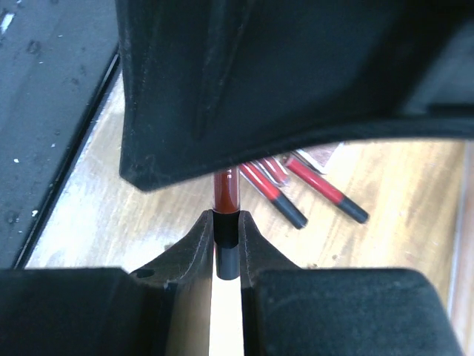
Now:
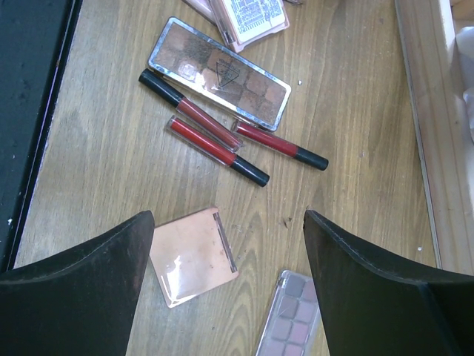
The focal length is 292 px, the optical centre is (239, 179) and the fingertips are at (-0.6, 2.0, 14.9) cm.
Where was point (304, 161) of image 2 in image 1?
[345, 210]
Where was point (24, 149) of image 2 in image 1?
[66, 138]
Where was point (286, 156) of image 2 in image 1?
[328, 202]
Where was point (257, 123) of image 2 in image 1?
[308, 162]
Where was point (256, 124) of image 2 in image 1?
[307, 163]
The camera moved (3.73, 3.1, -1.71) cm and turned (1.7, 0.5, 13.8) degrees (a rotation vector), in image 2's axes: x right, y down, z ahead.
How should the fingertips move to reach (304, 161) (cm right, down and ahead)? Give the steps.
Match in image 1: (345, 210)
Lens distortion: small
Without the rotation = (345, 210) rotated by (-1.7, -0.5, -13.8) degrees = (348, 193)
Shift in x = 348 - 304 = 44 px
Pixels from centre = 348 - 239 = 109 px
Depth = (focal length * move right - pixels from centre * move ahead) / shift = (292 * 3.73 - 109 * (-1.71)) / 44 = (1089.16 - (-186.39)) / 44 = 1275.55 / 44 = 29.0 cm
Right of the camera = (x - centre x) * depth / focal length = (304 - 239) * 29.0 / 292 = 6.5 cm
Down from the camera = (y - centre y) * depth / focal length = (161 - 179) * 29.0 / 292 = -1.8 cm
Offset = (right, down, depth) - fingertips = (6.5, -1.8, 29.0) - (-0.6, 2.0, 14.9) = (7.1, -3.8, 14.1) cm
Between the fingers? no
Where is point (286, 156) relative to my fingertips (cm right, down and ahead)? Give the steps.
Match in image 1: (328, 202)
Lens distortion: small
Without the rotation = (328, 202) rotated by (-1.7, -0.5, -13.8) degrees = (329, 189)
Shift in x = 329 - 286 = 43 px
Pixels from centre = 329 - 239 = 90 px
Depth = (focal length * move right - pixels from centre * move ahead) / shift = (292 * 3.73 - 90 * (-1.71)) / 43 = (1089.16 - (-153.9)) / 43 = 1243.06 / 43 = 28.9 cm
Right of the camera = (x - centre x) * depth / focal length = (286 - 239) * 28.9 / 292 = 4.7 cm
Down from the camera = (y - centre y) * depth / focal length = (156 - 179) * 28.9 / 292 = -2.3 cm
Offset = (right, down, depth) - fingertips = (4.7, -2.3, 28.9) - (-0.6, 2.0, 14.9) = (5.3, -4.3, 14.0) cm
Between the fingers? no
